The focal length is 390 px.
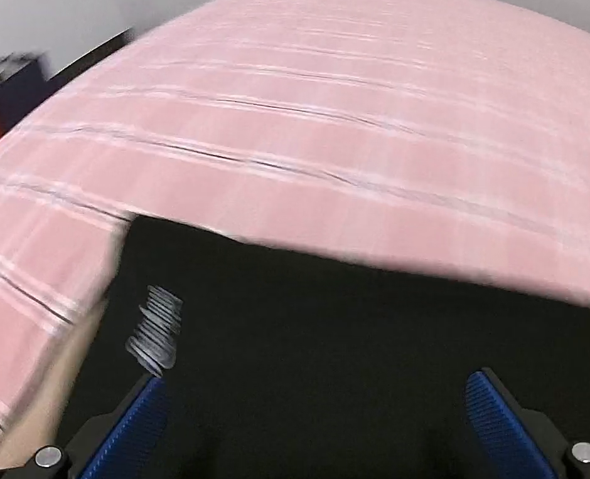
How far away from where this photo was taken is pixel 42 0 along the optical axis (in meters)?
1.422

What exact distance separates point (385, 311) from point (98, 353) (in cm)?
16.9

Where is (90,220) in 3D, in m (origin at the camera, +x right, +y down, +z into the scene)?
(-0.163, -0.017, 0.277)

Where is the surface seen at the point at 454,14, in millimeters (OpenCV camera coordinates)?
(321, -477, 656)

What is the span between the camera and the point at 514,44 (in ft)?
1.811

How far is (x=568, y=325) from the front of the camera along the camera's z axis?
0.195 metres

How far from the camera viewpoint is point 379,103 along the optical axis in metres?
0.376

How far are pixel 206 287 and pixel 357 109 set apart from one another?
24.2 cm

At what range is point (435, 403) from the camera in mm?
173

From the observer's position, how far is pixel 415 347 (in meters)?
0.194

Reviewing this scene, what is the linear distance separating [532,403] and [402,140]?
0.244 m

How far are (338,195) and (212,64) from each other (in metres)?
0.303

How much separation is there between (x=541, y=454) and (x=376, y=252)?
0.613ft

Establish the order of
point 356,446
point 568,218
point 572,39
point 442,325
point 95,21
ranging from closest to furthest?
1. point 356,446
2. point 442,325
3. point 568,218
4. point 572,39
5. point 95,21

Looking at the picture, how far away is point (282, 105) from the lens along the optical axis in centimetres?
37.4

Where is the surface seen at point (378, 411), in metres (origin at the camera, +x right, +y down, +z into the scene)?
(0.040, 0.084, 0.173)

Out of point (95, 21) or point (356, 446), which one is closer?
point (356, 446)

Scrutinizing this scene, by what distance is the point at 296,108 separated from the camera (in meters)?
0.370

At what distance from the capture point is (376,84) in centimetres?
40.6

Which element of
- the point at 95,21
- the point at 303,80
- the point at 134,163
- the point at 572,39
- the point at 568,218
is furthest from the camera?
the point at 95,21

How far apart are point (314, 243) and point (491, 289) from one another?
4.64 inches

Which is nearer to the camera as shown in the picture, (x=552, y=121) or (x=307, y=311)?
(x=307, y=311)

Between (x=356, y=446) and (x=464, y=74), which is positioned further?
(x=464, y=74)
